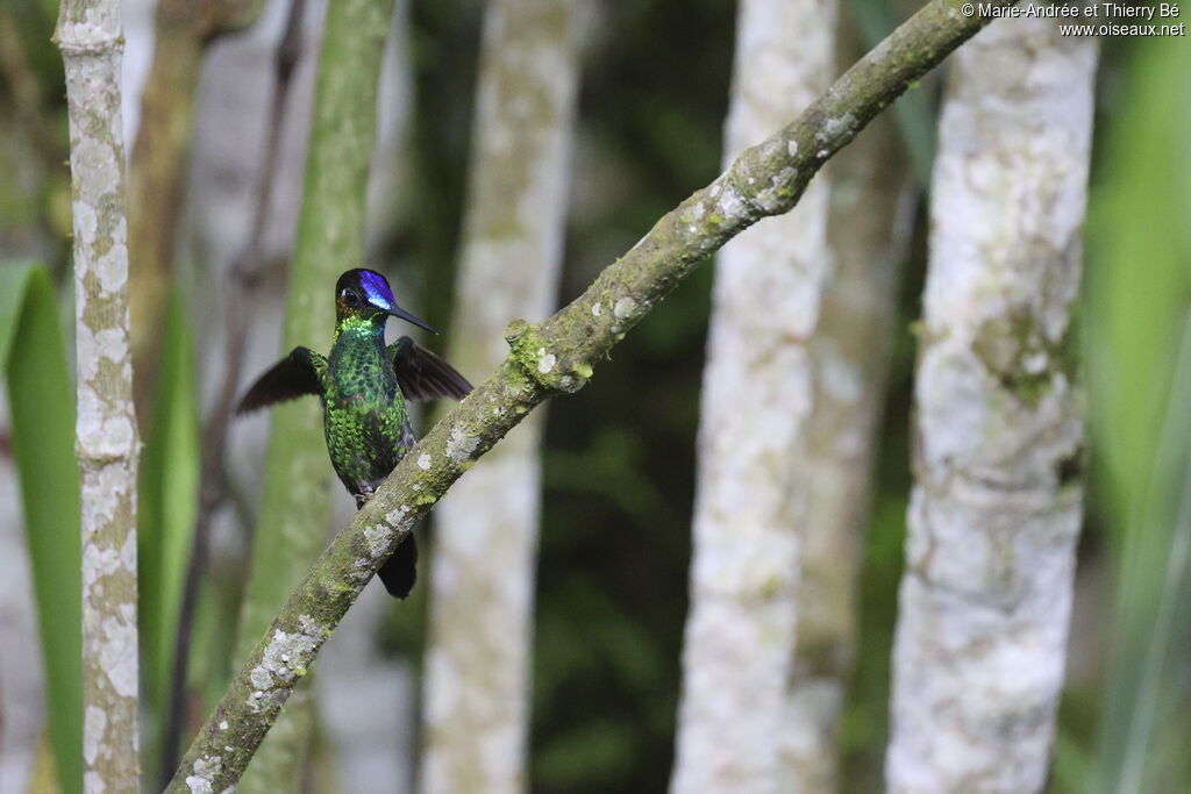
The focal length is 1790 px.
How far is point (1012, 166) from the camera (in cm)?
67.8
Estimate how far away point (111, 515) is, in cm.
50.4
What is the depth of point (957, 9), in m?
0.407
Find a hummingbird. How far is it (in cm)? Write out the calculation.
Position in the image: (364, 397)
Opposite edges: (348, 270), (396, 596)
Size in the image = √((396 − 348)² + (596 − 270)²) = 330 px
Physical size ≈ 9.5 cm
Depth = focal length × physical size / size in the image = 1790 × 9.5 / 330 = 51.5 cm
